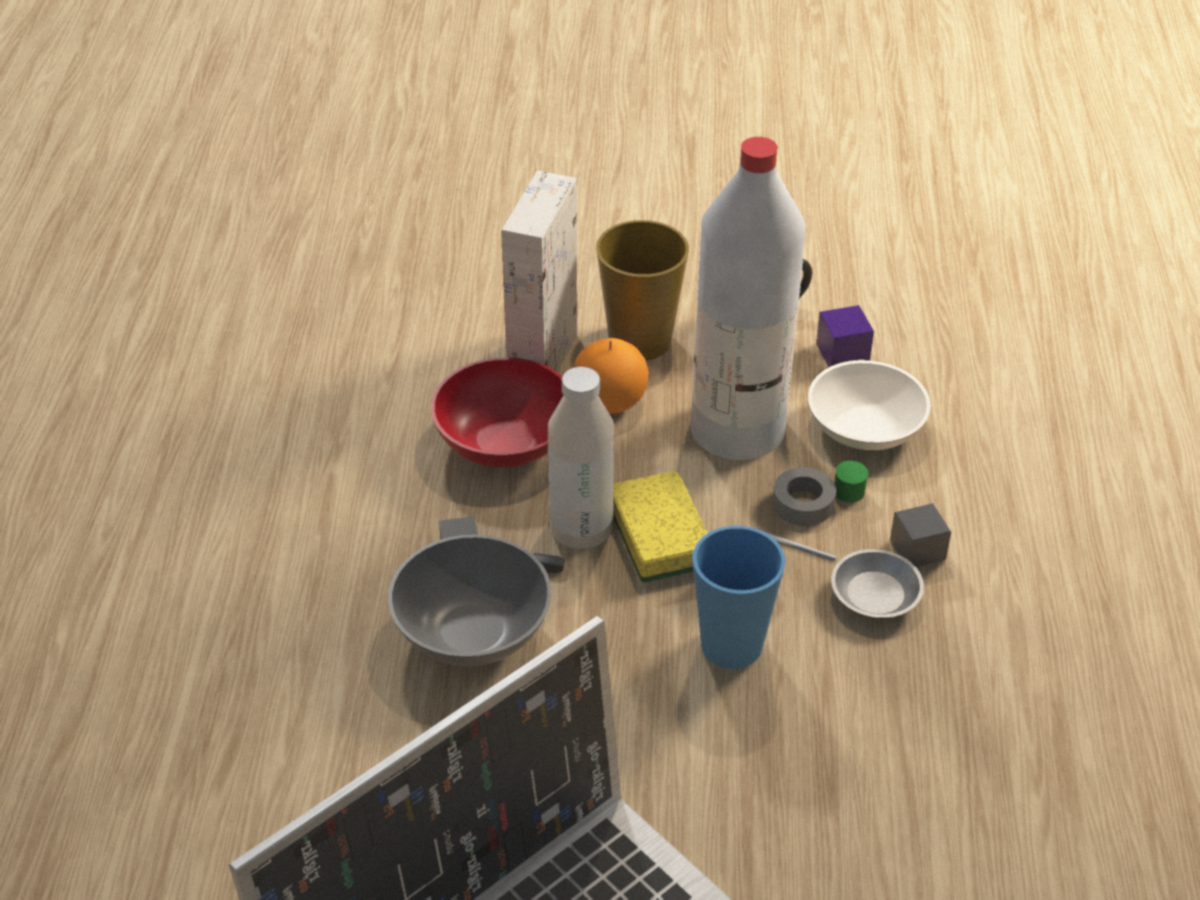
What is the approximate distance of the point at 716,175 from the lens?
2.006m

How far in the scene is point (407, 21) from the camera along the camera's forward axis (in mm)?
2236

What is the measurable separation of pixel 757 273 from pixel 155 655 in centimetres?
58.7

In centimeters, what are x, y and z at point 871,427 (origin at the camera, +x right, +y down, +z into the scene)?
(25.2, -2.1, 170.9)

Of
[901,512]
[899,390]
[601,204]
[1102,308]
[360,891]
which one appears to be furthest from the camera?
[601,204]

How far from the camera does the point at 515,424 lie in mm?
1709

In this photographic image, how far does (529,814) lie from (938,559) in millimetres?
464

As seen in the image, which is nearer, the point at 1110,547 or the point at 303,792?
the point at 303,792

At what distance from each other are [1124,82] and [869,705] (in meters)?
1.000

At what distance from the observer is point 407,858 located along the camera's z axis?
49.06 inches

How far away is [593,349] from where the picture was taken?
1.697 meters

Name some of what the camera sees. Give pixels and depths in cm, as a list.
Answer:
- bottle (581, 463): 153.0 cm
- block (920, 535): 156.3 cm

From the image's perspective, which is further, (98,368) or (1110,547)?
(98,368)

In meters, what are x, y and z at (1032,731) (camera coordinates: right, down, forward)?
(0.342, 0.223, 1.459)

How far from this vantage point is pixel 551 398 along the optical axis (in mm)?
1708

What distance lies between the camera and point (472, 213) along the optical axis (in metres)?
1.954

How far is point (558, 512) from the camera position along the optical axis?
5.187 feet

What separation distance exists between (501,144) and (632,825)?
0.921 metres
